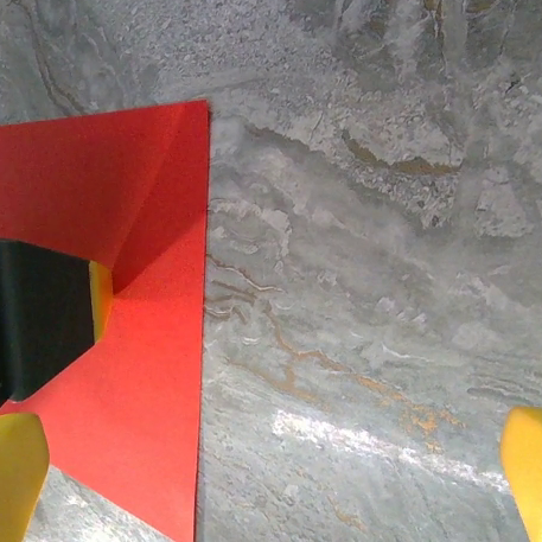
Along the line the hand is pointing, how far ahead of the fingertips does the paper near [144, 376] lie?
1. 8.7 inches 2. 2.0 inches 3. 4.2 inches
3

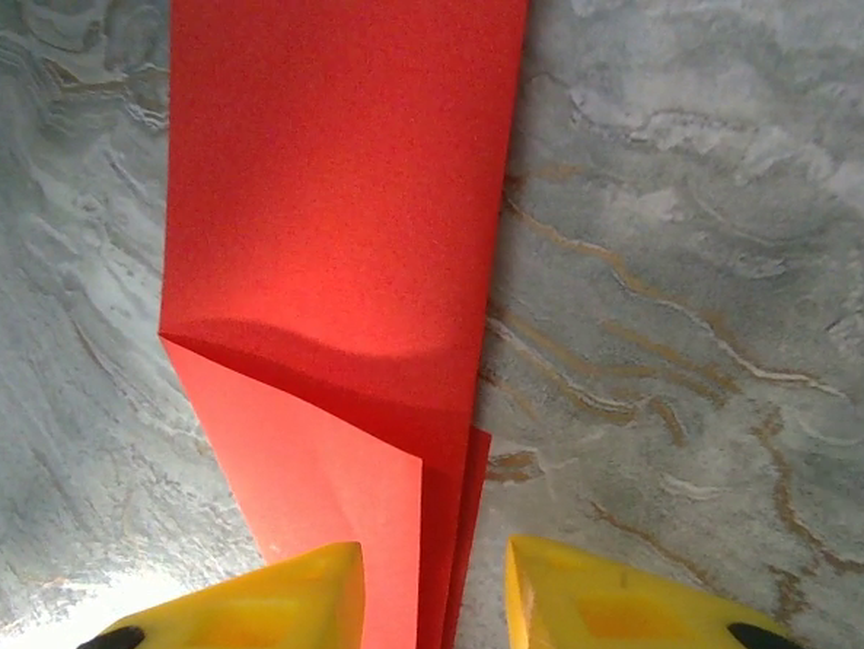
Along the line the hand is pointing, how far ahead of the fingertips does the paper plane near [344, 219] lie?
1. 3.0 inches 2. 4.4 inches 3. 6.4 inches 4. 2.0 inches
4

